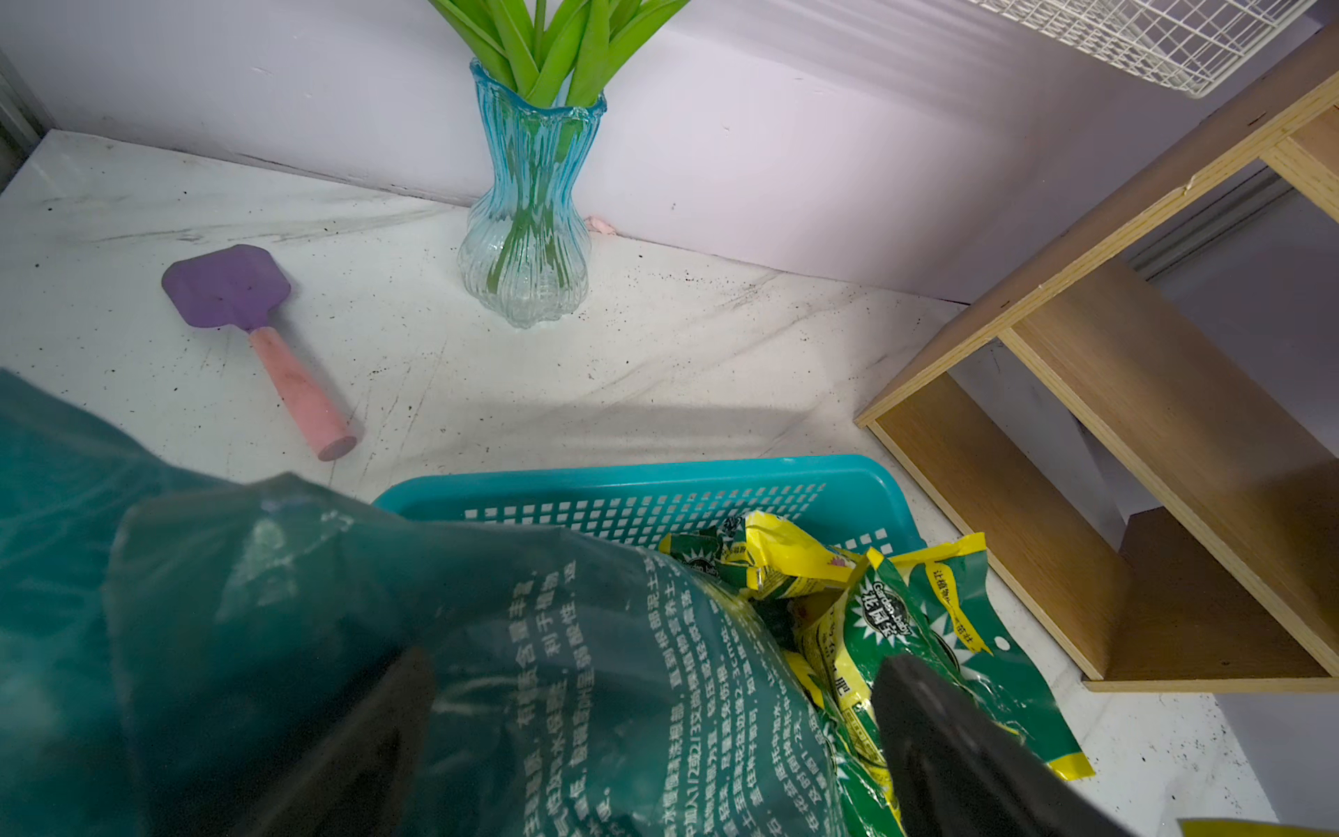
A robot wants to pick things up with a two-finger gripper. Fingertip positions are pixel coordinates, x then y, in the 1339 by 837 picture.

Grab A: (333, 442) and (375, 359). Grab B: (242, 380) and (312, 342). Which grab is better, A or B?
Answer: B

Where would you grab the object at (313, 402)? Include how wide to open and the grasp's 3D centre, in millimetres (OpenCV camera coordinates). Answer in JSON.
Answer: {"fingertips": [[243, 360], [300, 338]], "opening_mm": 38, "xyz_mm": [-293, -45, 355]}

